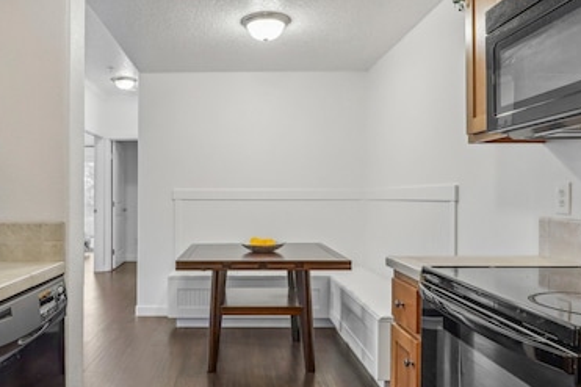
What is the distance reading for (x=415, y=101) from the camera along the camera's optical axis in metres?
3.78

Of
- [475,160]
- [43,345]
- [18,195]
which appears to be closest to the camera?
[43,345]

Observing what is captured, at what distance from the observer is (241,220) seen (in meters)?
4.88

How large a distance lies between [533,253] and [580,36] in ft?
3.97

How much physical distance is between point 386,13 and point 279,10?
698 mm

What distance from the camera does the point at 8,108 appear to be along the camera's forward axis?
6.39ft

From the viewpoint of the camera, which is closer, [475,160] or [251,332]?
[475,160]

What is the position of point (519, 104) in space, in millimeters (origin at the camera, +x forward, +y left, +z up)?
(1730, -706, 280)

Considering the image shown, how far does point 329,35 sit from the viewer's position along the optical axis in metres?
3.86

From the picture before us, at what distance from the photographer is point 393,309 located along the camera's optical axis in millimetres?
2162

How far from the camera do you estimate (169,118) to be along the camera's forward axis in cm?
478

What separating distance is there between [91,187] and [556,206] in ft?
25.1

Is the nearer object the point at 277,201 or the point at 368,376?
the point at 368,376

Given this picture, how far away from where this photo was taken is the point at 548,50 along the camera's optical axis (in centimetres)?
157

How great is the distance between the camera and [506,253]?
264 centimetres

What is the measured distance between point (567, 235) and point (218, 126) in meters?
3.32

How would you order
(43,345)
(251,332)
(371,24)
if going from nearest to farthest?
(43,345), (371,24), (251,332)

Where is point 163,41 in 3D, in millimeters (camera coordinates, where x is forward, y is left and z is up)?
(3839, 969, 1152)

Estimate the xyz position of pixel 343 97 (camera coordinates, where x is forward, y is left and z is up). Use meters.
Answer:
(5.00, -0.48, 0.90)

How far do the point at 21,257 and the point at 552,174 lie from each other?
2.17 metres

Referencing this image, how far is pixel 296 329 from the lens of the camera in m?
4.08

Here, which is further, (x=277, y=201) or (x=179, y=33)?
(x=277, y=201)

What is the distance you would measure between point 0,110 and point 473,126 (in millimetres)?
1871
